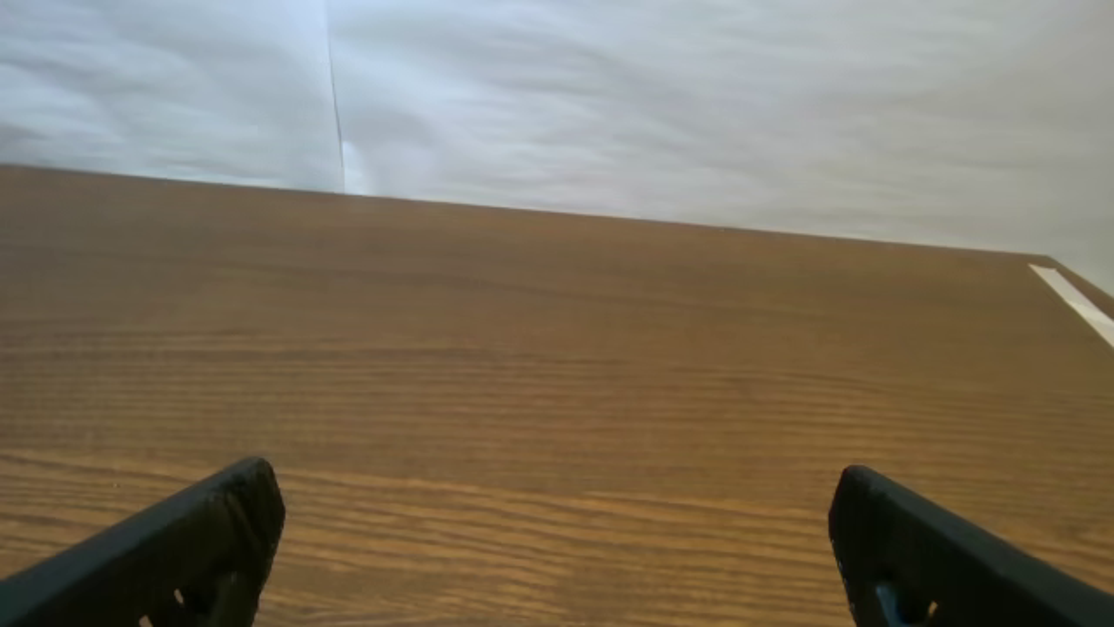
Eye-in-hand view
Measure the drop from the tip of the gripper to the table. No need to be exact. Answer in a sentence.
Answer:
I'd estimate 17 cm.
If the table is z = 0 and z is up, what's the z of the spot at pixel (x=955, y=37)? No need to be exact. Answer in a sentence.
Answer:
It's 21 cm up.
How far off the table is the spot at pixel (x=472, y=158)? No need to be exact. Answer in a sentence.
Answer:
Its height is 5 cm.
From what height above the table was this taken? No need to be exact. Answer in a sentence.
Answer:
The camera is at 25 cm.
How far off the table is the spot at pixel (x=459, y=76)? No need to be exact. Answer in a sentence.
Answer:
It's 14 cm up.
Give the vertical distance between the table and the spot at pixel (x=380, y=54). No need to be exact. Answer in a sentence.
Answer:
Its height is 15 cm.
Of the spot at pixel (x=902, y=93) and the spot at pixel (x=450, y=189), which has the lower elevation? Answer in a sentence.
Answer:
The spot at pixel (x=450, y=189) is lower.
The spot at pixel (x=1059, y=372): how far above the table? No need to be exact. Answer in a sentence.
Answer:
Its height is 0 cm.
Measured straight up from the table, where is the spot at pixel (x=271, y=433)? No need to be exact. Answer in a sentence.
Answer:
Its height is 0 cm.
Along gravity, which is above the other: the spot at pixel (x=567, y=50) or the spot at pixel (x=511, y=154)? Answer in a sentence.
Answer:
The spot at pixel (x=567, y=50) is higher.
